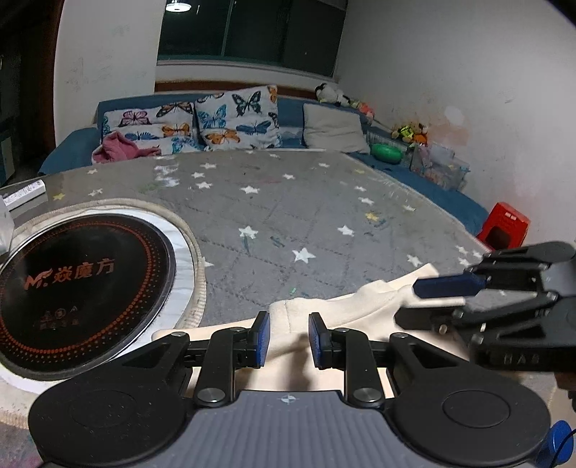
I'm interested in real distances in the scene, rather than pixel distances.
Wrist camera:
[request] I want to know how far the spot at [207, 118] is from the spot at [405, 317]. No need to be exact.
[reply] 181cm.
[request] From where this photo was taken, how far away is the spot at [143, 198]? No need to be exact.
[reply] 33cm.
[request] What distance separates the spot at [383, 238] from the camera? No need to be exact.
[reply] 34cm.
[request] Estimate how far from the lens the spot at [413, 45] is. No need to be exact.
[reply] 175cm.
